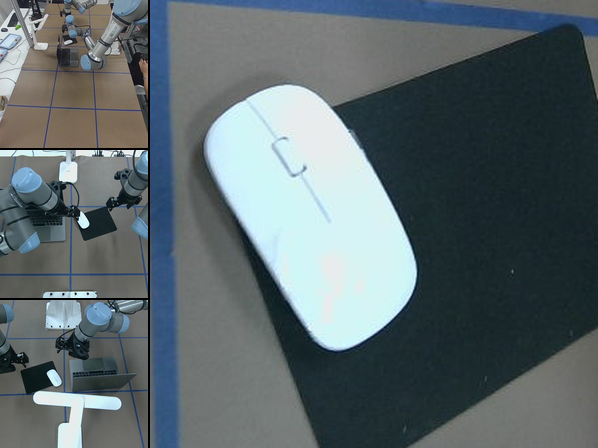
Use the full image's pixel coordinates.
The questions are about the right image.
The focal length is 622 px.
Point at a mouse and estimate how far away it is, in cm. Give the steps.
Pixel: (311, 216)
Edges: (246, 98), (386, 325)
Span in the image = sqrt((386 - 246)^2 + (325 - 98)^2) = 267 px
Actual span ≈ 11.1 cm
Depth = focal length * actual span / span in the image = 622 * 11.1 / 267 = 25.9 cm
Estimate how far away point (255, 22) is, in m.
0.257
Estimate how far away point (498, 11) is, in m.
0.308
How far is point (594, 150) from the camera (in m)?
0.339
